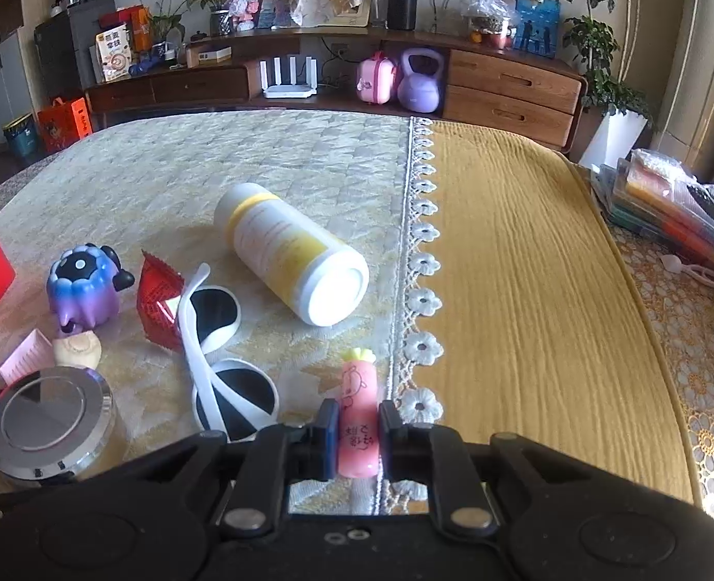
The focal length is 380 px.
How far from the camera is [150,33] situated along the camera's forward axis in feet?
5.232

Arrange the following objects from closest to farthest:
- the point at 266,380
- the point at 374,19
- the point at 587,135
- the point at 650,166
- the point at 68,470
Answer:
the point at 68,470, the point at 266,380, the point at 650,166, the point at 587,135, the point at 374,19

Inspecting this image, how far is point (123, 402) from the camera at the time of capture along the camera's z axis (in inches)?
6.61

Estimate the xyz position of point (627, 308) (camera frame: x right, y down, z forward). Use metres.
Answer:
(0.194, 0.009, 0.227)

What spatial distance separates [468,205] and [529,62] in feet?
4.068

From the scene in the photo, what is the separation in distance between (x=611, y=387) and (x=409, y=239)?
16.5 cm

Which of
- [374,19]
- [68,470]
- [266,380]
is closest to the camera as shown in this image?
[68,470]

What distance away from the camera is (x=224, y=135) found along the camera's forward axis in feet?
1.350

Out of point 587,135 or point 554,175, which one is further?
point 587,135

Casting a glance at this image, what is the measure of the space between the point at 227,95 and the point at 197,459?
5.919ft

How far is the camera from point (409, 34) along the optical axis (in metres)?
1.297

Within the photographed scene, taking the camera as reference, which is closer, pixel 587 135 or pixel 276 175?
pixel 276 175

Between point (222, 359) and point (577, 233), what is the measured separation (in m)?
0.289

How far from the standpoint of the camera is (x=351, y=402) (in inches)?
5.32

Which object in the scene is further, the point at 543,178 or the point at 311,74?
the point at 311,74

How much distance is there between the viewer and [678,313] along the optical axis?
0.228 m

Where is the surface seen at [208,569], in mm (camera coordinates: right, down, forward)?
(-21, 39, 41)

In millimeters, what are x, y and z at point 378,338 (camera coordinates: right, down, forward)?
(12, 25, 203)

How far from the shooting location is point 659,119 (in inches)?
42.20

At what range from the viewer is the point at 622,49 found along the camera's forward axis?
3.283ft

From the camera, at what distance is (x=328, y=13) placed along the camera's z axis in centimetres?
135.9

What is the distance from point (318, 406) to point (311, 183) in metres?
0.209

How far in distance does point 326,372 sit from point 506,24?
5.001 feet
